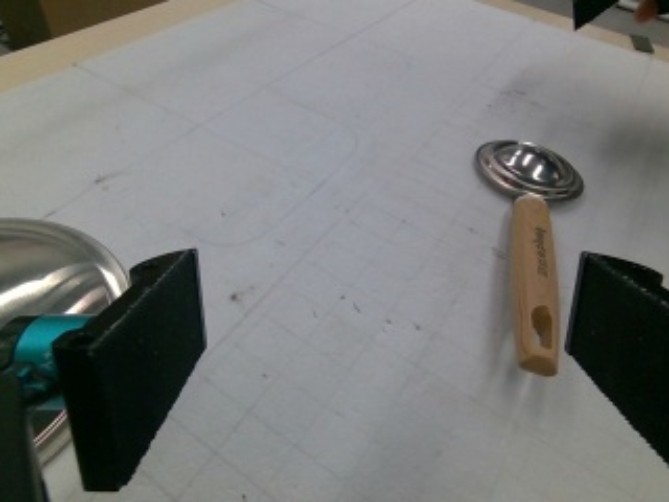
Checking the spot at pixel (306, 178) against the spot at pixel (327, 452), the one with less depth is the spot at pixel (327, 452).
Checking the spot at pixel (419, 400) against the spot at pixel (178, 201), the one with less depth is the spot at pixel (419, 400).
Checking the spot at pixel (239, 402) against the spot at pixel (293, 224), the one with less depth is the spot at pixel (239, 402).
